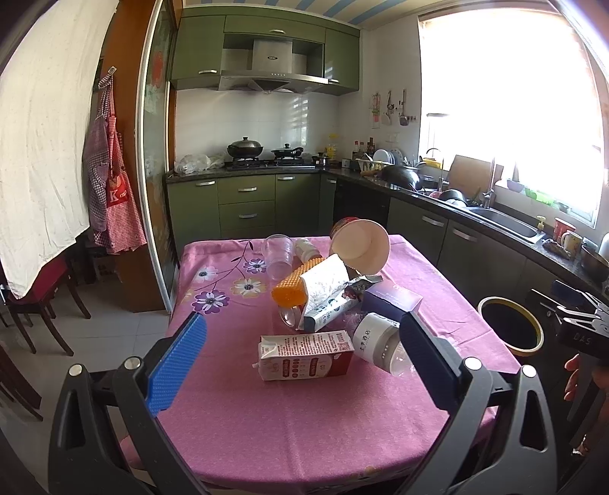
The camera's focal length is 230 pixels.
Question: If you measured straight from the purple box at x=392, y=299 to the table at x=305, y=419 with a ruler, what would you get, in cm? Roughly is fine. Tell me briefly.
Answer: ~20 centimetres

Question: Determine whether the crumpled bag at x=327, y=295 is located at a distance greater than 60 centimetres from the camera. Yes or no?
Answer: no

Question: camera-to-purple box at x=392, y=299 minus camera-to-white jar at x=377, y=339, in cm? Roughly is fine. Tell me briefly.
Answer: About 5 centimetres further away.

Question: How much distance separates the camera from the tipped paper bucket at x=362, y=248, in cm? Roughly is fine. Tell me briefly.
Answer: Looks like 50 centimetres.

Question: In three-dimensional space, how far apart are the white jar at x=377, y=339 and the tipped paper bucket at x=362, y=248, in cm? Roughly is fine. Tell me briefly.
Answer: Straight line: 27 centimetres.

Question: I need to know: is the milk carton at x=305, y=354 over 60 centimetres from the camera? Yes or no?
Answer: no

